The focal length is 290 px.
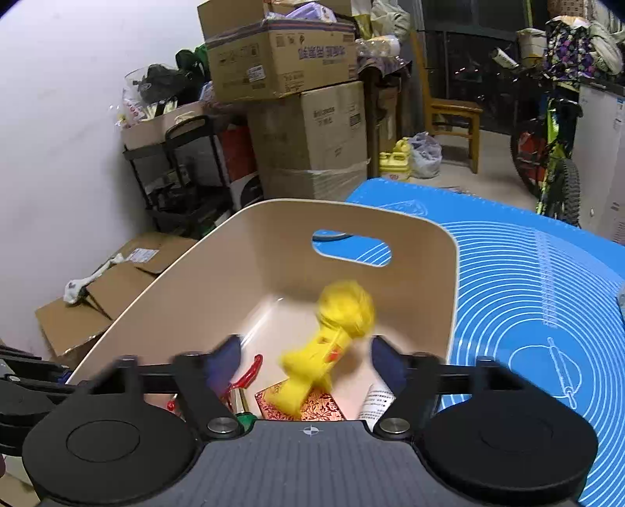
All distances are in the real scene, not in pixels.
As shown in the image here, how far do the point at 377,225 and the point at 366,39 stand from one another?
1.698 m

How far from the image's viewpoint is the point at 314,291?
32.2 centimetres

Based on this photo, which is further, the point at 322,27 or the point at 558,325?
the point at 322,27

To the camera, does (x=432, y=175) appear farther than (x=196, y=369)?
Yes

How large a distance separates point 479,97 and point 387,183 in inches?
109.17

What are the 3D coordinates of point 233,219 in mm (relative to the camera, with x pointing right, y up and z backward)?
(-73, 51, -262)

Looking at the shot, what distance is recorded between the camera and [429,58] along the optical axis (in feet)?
5.826

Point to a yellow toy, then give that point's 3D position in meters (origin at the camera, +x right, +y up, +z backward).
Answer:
[332,343], at (0.016, -0.053, -0.218)

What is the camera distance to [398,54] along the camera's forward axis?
124.2cm

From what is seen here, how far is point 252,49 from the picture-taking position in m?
0.599

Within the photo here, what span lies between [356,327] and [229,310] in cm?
13.0

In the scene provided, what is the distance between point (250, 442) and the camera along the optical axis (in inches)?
2.04

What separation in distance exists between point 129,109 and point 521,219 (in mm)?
1087

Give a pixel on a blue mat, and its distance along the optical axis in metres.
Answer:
[527, 281], 0.306 metres

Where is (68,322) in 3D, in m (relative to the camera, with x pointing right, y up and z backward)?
(-0.716, -0.141, -0.632)

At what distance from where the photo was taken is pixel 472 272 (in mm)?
334

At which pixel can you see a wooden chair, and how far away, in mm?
(449, 113), 1468 mm

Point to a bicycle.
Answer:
(555, 156)

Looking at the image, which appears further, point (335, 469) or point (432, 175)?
point (432, 175)

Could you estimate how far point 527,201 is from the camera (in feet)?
4.258

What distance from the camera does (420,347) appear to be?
0.849ft
